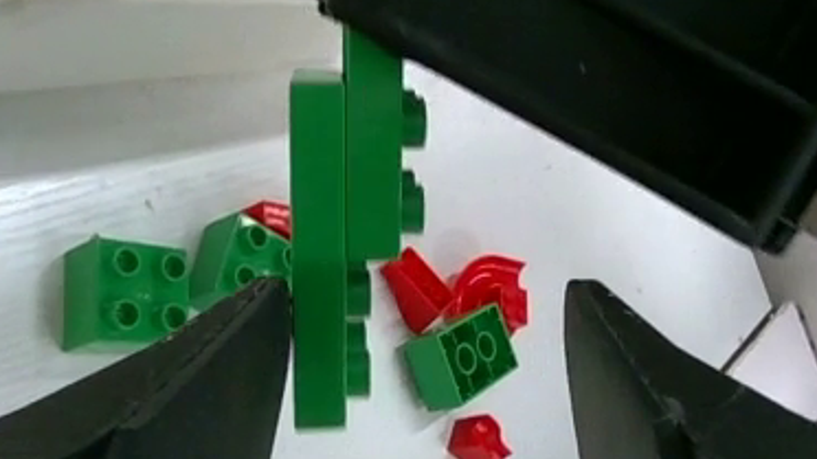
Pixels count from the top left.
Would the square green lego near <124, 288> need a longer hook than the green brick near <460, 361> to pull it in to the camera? No.
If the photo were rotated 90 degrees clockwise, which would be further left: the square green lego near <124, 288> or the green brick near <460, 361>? The green brick.
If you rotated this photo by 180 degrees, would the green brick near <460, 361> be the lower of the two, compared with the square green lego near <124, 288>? No.
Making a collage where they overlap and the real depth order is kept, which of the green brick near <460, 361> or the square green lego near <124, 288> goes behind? The green brick.
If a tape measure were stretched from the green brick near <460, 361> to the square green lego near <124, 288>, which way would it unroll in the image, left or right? Left.
